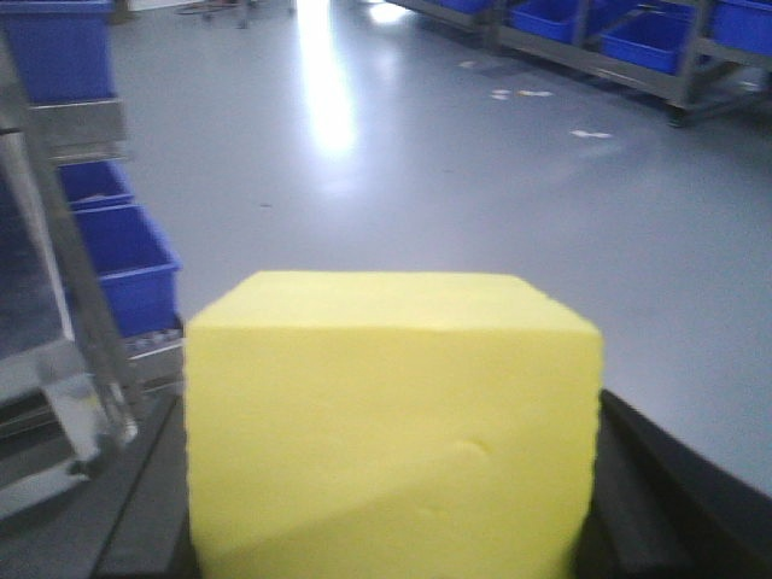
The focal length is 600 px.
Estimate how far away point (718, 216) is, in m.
2.047
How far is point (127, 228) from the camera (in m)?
1.523
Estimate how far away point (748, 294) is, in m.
1.680
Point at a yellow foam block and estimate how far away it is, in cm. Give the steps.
Location: (392, 422)
Edges: (186, 424), (597, 424)
Apparent size = 597 - 186 = 411 px
Physical size ~ 5.4 cm
Distance = focal length * physical size / apparent size = 600 * 5.4 / 411 = 7.9 cm
